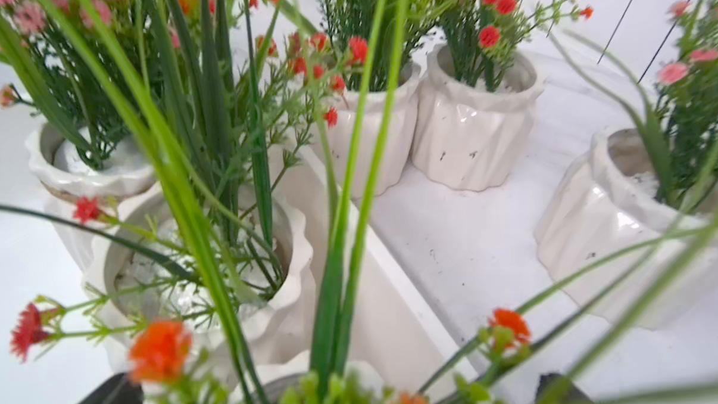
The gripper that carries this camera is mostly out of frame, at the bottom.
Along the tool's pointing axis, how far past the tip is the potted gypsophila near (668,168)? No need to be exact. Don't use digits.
twelve centimetres
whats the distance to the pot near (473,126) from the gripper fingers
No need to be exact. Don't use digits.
twenty-two centimetres
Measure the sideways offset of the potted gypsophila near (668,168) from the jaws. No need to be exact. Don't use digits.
right seventeen centimetres
